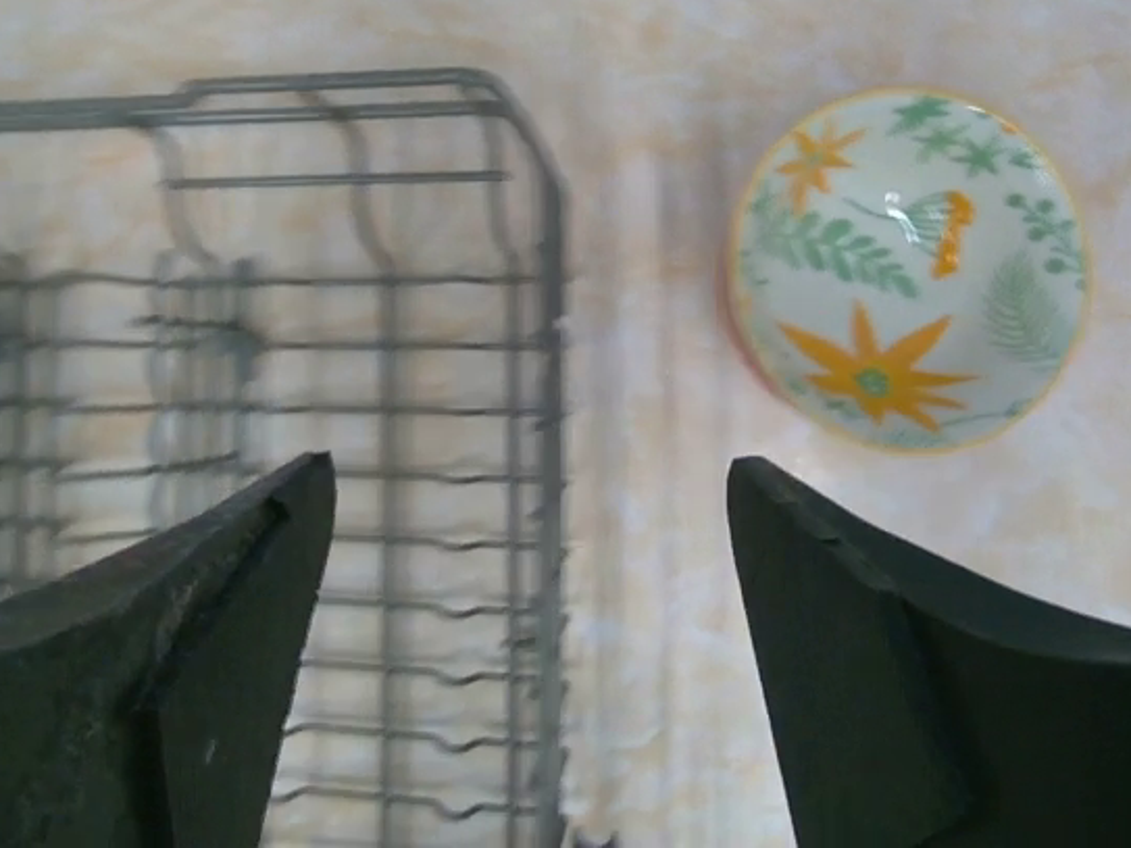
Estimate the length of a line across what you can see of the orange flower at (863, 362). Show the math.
True size: about 5.6 cm
Edge pixels: (803, 352), (969, 380)
Apparent size = sqrt((969 - 803)^2 + (380 - 352)^2) = 168 px
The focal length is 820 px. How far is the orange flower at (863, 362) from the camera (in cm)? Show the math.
Distance from the camera = focal length * true size / apparent size = 820 * 5.6 / 168 = 27.3 cm
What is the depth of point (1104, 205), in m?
0.34
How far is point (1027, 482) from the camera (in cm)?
33.9
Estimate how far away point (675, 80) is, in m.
0.36
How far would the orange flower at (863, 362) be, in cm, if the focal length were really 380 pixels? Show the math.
Distance from the camera = focal length * true size / apparent size = 380 * 5.6 / 168 = 12.7 cm
